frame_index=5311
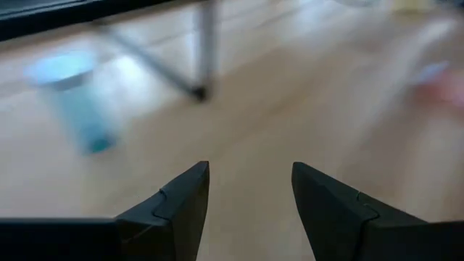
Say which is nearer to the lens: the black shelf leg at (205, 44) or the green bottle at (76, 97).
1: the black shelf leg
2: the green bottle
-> 2: the green bottle
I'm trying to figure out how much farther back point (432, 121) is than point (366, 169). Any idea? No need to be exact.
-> 2 in
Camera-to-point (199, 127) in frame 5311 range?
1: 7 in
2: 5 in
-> 1: 7 in
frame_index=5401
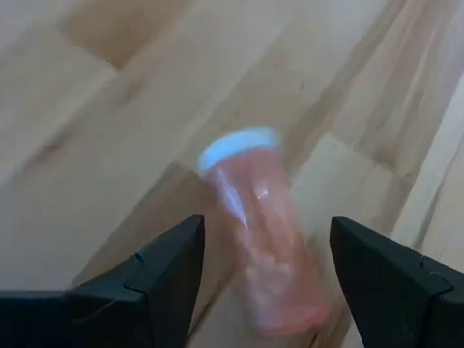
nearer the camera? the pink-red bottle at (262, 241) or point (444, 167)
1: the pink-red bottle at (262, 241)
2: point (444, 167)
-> 1: the pink-red bottle at (262, 241)
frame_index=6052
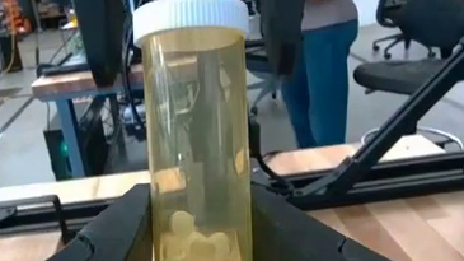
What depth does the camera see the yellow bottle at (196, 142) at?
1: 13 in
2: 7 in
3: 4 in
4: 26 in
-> 3: 4 in
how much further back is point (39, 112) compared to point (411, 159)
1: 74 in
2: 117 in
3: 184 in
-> 2: 117 in
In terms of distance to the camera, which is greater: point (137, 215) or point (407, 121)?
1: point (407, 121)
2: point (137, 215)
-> 1: point (407, 121)
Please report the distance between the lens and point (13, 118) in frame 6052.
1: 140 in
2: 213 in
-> 1: 140 in
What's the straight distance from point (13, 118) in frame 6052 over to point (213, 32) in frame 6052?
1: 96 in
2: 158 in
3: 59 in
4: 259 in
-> 2: 158 in
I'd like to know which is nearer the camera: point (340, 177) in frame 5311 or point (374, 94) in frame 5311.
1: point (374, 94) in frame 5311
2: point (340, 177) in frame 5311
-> 2: point (340, 177) in frame 5311
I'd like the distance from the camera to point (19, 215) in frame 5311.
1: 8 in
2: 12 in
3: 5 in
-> 3: 5 in
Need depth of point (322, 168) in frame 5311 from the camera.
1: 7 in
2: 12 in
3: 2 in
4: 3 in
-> 1: 7 in
